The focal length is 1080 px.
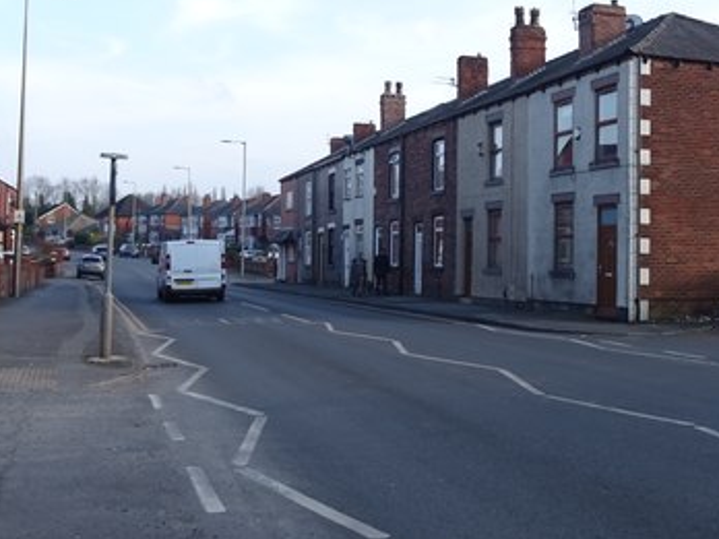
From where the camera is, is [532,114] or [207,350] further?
[532,114]

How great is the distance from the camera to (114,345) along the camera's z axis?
1833cm

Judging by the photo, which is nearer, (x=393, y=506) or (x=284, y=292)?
(x=393, y=506)

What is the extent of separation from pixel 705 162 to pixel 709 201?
3.00 ft

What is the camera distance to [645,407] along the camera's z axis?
1125cm

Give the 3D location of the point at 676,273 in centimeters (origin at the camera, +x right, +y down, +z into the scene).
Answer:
(720, 10, 2411)

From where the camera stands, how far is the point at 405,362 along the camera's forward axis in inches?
633

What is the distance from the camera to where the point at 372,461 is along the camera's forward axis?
28.6 ft

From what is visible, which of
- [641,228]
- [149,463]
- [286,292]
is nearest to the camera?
[149,463]

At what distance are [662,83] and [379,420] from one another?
15.9 meters

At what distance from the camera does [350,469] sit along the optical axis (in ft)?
27.6

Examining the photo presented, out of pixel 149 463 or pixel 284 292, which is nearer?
pixel 149 463

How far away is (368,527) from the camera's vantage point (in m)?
6.70

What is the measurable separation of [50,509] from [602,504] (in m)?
3.63

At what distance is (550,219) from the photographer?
27.8 meters

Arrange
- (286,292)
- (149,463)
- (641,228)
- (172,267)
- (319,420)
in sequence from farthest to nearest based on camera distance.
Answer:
(286,292) > (172,267) > (641,228) > (319,420) > (149,463)

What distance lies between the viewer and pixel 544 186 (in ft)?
92.4

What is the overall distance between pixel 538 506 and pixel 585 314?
753 inches

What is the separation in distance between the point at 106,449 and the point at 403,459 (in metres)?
2.60

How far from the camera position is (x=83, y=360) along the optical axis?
15.7m

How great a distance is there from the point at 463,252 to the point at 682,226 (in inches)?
401

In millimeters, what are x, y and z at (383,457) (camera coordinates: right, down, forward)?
(199, 1537, 8866)

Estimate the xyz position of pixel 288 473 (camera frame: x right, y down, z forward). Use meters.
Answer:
(-0.54, 1.56, 8.33)
